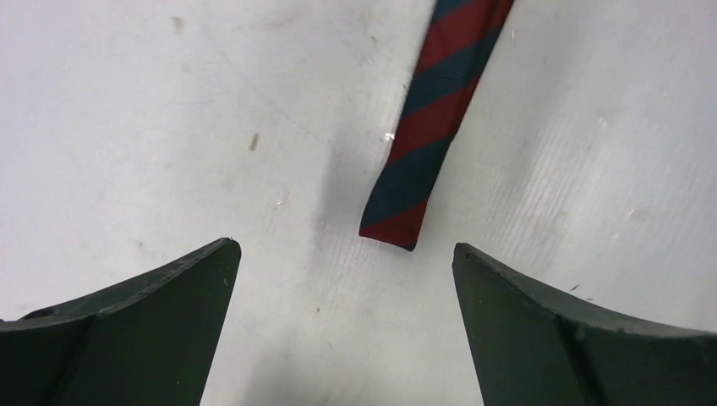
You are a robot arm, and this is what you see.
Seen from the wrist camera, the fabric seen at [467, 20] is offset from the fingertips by 6.4 centimetres right.
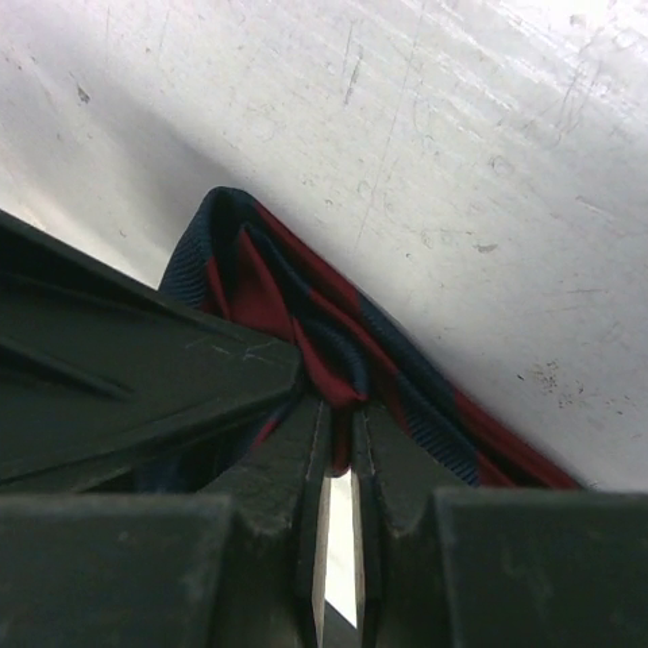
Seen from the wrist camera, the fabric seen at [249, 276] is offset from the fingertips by 2.2 centimetres left.
